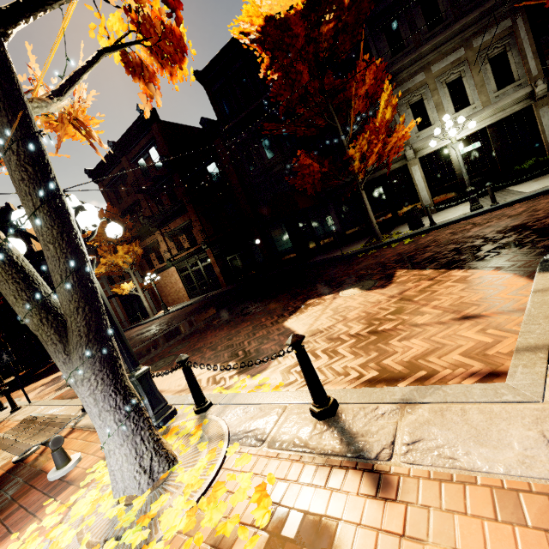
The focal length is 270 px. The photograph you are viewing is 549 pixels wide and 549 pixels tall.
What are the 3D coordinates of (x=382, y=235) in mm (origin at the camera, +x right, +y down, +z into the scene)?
(5567, -2018, 14195)

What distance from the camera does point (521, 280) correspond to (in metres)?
4.09

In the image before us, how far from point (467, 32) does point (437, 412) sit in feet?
53.9

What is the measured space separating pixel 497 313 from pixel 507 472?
250 cm

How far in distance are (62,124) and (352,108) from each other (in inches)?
399

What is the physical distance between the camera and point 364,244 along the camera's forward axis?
44.4 ft

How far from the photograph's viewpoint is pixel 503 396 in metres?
2.13

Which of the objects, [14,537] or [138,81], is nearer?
[14,537]

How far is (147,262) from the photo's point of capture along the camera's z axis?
2762cm

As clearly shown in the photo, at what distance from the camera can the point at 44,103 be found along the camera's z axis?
2.91 meters

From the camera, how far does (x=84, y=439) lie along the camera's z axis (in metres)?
4.72

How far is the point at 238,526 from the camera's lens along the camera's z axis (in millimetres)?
2037

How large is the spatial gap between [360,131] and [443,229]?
533 centimetres

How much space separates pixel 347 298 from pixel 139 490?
5.32 metres

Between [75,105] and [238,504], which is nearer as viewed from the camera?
[238,504]

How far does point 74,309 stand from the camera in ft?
8.60

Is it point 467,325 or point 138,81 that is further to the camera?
point 138,81

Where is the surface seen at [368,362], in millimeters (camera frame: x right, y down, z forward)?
(1253, 1173, 3662)

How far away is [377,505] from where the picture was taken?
5.83 feet

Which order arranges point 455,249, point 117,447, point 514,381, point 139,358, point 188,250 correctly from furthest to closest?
point 188,250
point 139,358
point 455,249
point 117,447
point 514,381

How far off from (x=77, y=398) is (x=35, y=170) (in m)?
8.12

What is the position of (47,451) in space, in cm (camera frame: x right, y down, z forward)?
(-403, 315, 488)

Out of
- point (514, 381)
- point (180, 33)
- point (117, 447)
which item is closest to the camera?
point (514, 381)
